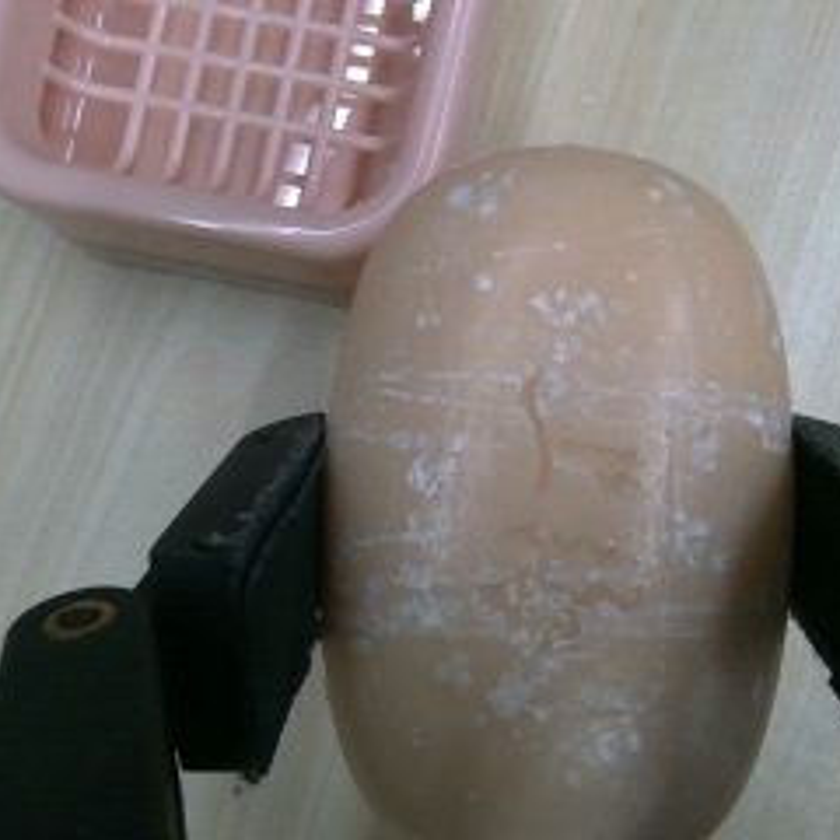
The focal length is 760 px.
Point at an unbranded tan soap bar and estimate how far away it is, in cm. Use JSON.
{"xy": [558, 491], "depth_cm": 7.6}
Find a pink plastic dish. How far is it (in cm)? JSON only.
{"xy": [218, 131], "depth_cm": 13.9}
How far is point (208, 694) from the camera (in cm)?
6.8
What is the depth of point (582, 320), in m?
0.078
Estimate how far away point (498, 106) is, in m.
0.158
